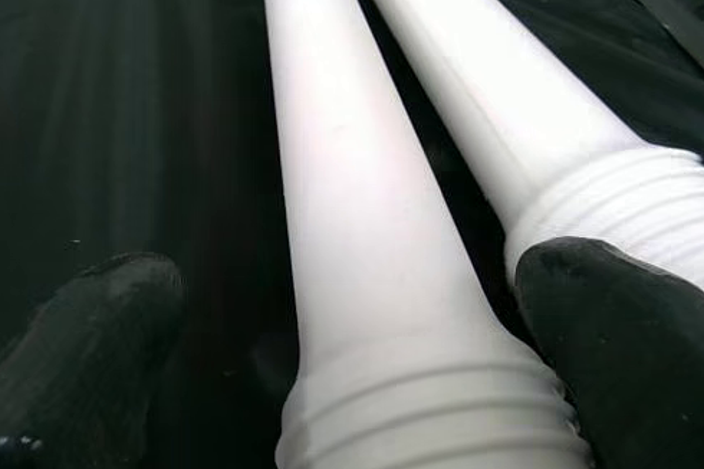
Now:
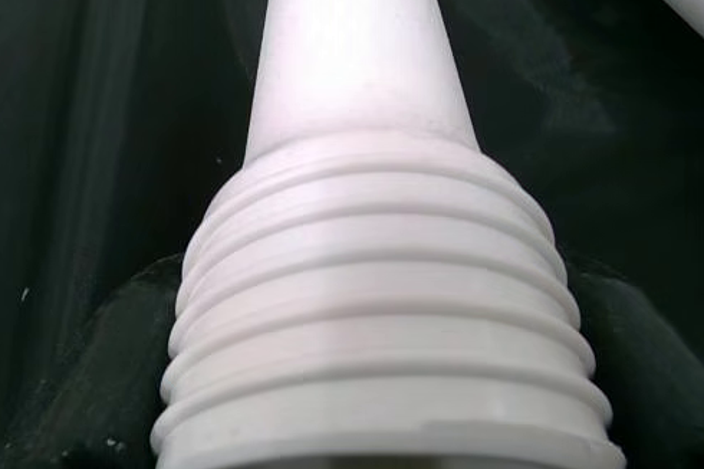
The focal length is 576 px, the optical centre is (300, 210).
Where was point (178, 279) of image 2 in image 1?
on the gripper
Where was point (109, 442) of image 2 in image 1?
on the gripper
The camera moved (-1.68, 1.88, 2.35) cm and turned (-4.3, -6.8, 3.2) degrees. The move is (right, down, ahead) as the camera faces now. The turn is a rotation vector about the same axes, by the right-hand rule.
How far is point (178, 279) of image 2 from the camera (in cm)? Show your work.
Match in image 1: it moves with the camera, so can't triangulate
Depth ≈ 7.7 cm
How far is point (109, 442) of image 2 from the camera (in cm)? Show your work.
Match in image 1: it moves with the camera, so can't triangulate
Depth ≈ 5.6 cm
